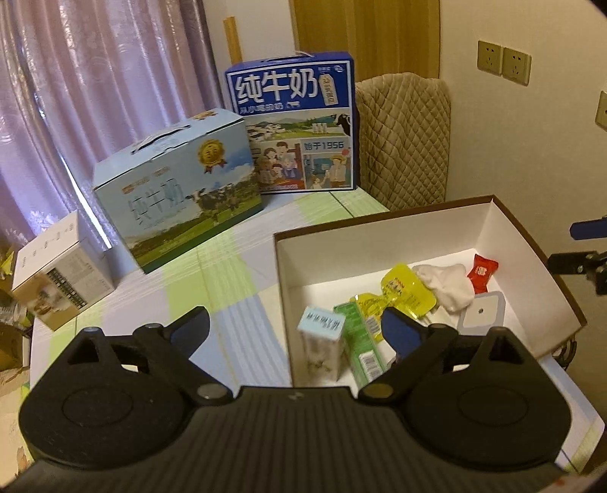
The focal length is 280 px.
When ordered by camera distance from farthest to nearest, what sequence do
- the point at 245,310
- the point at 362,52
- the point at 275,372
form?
the point at 362,52
the point at 245,310
the point at 275,372

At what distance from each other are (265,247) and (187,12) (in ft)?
3.80

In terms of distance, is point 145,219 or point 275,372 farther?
point 145,219

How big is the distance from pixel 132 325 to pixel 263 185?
1.267ft

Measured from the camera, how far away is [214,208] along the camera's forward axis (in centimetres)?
50.4

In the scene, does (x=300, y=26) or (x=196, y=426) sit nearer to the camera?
(x=196, y=426)

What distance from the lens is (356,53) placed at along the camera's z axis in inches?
21.88

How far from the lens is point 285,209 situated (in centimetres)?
57.5

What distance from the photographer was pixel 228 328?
39.6 centimetres

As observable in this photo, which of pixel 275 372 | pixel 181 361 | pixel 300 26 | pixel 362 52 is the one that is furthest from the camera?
pixel 362 52

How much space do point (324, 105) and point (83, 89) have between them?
1163mm

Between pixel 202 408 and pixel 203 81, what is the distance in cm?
137.9

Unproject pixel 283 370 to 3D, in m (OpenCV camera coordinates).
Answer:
(-0.017, 0.168, 0.344)

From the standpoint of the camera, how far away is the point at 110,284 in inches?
17.71

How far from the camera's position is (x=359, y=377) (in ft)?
0.90

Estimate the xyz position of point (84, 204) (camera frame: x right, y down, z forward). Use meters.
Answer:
(-1.061, -0.187, 1.121)

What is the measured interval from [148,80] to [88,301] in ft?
3.48

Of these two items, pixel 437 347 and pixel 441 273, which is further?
pixel 441 273

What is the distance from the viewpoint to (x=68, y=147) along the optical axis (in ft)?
3.11

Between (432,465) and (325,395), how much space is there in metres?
0.03

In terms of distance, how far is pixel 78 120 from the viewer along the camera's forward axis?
36.44 inches

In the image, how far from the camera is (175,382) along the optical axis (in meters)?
0.06

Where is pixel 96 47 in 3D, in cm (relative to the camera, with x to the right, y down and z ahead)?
(-88.4, -85.6, 78.5)
